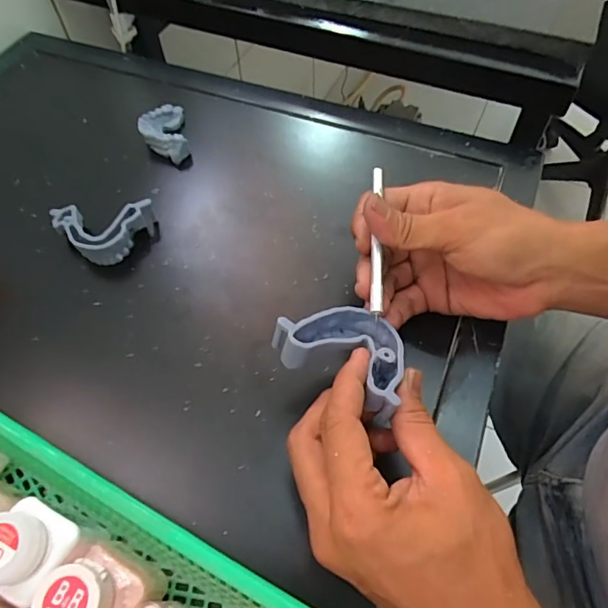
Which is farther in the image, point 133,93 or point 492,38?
point 133,93

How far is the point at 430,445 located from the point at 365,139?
32.0cm

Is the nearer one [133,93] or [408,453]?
[408,453]

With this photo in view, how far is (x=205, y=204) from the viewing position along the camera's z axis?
0.423m

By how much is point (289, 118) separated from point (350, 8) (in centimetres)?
12.2

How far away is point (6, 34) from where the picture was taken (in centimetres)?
64.1

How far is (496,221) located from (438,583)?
197 millimetres

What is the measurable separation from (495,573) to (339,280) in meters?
0.223

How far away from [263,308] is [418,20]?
32.2cm

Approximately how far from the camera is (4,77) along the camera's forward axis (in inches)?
21.50

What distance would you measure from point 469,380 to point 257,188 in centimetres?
24.0

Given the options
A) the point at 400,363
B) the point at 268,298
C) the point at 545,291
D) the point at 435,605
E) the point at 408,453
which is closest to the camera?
the point at 435,605

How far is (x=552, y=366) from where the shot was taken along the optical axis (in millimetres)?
486

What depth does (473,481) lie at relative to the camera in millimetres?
233

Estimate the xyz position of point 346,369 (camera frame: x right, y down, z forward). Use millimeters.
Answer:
(23, 35, 259)

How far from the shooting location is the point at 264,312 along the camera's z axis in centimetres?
36.8

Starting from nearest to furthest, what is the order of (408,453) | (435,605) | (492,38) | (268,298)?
(435,605) < (408,453) < (268,298) < (492,38)

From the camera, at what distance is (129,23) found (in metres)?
0.568

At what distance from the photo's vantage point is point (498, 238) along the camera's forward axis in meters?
0.288

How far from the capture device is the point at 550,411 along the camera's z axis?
1.562 ft

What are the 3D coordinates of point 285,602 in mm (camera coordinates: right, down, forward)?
(-8, 135, 220)

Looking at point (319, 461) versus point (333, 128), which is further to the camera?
point (333, 128)

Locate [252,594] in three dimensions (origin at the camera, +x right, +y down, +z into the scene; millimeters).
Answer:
(-23, 132, 220)
